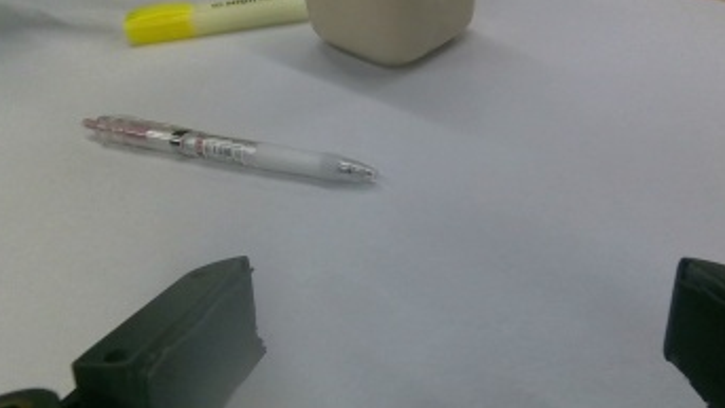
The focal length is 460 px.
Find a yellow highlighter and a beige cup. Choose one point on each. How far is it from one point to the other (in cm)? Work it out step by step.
Yellow highlighter: at (212, 15), depth ≈ 28.8 cm
Beige cup: at (389, 17), depth ≈ 23.2 cm
Offset in the image plane ≈ 11.9 cm
Depth offset = 28.8 - 23.2 = 5.6 cm
Total distance = √(offset in the image plane² + depth offset²) = √(11.9² + 5.6²) = 13.2 cm
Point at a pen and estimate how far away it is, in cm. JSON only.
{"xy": [229, 149], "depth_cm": 20.0}
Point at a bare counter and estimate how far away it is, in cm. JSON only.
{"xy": [563, 204], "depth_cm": 18.4}
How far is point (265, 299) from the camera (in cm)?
15.7
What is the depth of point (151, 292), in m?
0.160
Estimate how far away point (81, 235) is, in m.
0.180
